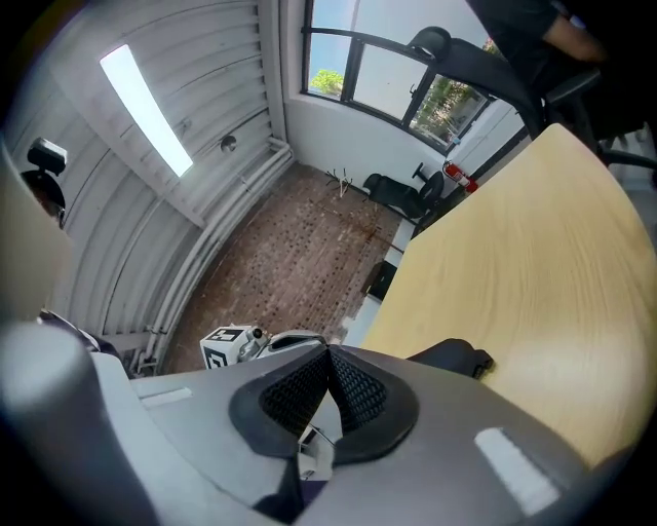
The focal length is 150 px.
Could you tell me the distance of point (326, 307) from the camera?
1.942 m

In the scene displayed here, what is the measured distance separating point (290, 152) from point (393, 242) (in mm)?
2135

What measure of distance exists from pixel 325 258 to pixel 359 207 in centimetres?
99.6

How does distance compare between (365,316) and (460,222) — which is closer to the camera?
(460,222)

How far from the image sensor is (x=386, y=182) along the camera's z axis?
1738mm

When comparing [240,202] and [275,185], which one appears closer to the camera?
[240,202]

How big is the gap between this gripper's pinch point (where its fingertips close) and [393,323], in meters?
0.330

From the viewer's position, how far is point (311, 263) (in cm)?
204.2

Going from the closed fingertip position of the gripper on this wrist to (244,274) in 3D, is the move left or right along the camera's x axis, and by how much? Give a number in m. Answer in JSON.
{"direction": "left", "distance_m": 1.107}

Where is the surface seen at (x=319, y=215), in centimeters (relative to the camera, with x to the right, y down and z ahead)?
(-13.5, -74.9, 220.5)

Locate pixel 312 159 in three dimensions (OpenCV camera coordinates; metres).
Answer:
(-0.264, -1.722, 2.207)

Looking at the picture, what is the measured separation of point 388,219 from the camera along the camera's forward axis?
2309mm

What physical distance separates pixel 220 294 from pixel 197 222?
0.962 m

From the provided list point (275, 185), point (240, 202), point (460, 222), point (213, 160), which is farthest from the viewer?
point (275, 185)

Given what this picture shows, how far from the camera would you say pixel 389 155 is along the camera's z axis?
158.6 centimetres

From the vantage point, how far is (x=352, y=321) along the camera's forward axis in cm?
194.0

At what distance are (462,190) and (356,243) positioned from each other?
4.964ft

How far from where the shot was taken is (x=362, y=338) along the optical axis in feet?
6.232

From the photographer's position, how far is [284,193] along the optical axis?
7.326 feet

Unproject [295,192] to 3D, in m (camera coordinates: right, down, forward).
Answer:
(-0.527, -1.148, 2.250)

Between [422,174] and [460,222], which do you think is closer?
[460,222]

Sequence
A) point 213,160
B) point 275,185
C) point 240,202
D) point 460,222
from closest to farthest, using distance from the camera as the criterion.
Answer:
point 460,222
point 213,160
point 240,202
point 275,185

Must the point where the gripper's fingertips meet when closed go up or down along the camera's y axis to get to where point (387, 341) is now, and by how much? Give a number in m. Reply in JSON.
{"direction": "down", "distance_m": 0.133}

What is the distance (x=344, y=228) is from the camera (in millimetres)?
2202

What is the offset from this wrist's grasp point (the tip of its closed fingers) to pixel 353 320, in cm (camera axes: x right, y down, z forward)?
(32.9, 64.9, 183.8)

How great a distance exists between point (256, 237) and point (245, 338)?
207.8 centimetres

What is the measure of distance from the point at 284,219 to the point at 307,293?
110.3cm
